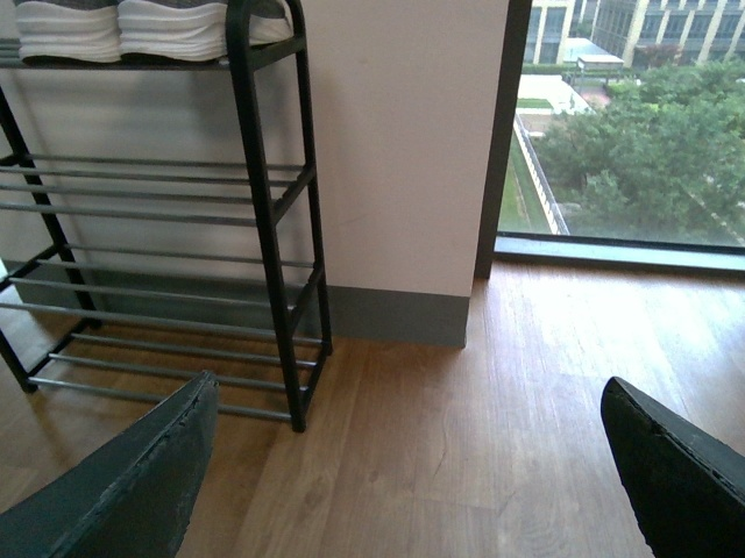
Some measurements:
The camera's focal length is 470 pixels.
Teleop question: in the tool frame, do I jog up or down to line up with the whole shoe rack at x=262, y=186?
down
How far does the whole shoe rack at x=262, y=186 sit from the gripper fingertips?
446 mm
